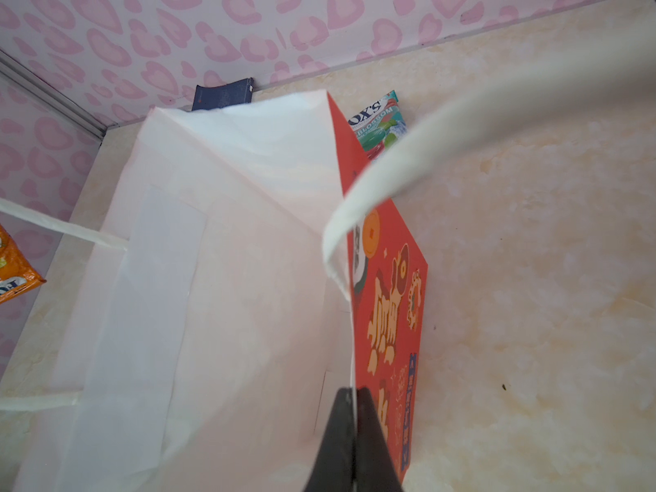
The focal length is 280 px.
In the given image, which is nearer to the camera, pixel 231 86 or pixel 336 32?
pixel 336 32

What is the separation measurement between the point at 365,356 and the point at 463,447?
9.53 inches

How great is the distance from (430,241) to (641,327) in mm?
220

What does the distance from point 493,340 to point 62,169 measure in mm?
994

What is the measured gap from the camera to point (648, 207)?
0.28 metres

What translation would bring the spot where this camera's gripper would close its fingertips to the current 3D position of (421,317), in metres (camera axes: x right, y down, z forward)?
(0.100, 0.026, 0.212)

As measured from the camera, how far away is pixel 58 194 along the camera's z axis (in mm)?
737

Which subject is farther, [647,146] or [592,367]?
[647,146]

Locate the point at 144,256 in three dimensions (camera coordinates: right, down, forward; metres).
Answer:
(-0.100, 0.005, 0.161)

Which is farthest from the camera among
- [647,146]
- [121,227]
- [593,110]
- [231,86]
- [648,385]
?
[231,86]

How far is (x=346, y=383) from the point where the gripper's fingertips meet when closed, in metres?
0.25

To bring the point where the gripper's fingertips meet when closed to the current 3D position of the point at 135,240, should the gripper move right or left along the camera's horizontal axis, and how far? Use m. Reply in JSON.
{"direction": "left", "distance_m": 0.110}

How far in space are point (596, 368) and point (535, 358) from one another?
0.170ft

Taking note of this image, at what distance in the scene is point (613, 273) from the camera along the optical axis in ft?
0.88

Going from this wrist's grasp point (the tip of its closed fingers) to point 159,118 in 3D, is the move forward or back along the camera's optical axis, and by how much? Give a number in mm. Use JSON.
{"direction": "forward", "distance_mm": 61}

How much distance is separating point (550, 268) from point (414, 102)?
0.30 metres

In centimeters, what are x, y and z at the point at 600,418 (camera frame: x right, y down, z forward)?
(25.6, 15.2, 23.7)

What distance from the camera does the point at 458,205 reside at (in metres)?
0.35

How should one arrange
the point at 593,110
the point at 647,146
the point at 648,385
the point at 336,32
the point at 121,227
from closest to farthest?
1. the point at 121,227
2. the point at 648,385
3. the point at 647,146
4. the point at 593,110
5. the point at 336,32

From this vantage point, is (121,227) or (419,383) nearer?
(121,227)

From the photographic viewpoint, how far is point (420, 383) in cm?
30.4

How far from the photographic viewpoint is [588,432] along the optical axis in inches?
9.35

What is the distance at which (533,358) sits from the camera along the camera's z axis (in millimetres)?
271

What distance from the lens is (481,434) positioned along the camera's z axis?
0.27m

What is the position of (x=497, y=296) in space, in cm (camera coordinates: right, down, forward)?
(19.6, 5.5, 30.3)

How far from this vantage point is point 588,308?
267 mm

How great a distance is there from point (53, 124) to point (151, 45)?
0.37 m
